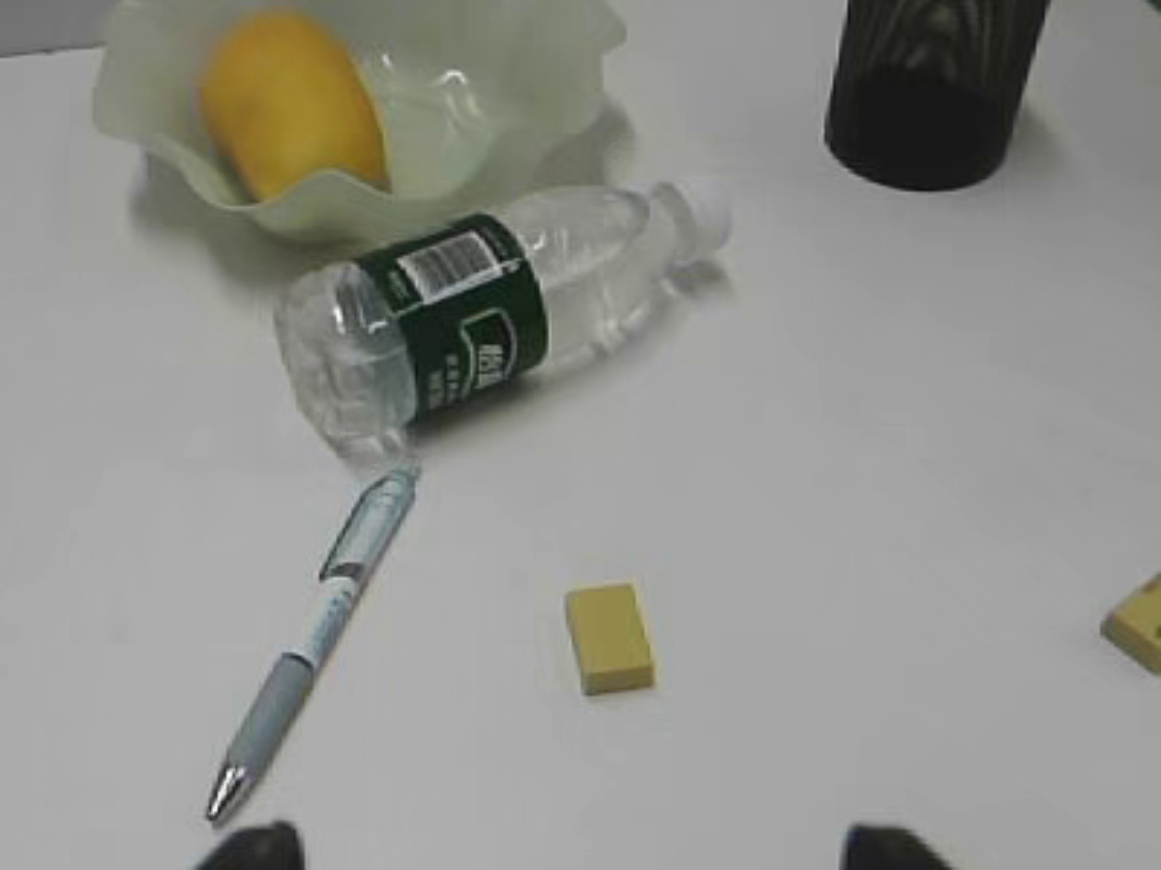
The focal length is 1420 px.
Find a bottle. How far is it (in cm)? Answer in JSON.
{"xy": [396, 334], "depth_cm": 46.4}
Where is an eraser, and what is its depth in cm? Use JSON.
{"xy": [602, 613], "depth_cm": 43.4}
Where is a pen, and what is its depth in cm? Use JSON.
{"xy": [381, 508], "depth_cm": 47.1}
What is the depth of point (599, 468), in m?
0.49
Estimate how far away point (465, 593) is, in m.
0.45
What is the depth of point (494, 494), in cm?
48.2
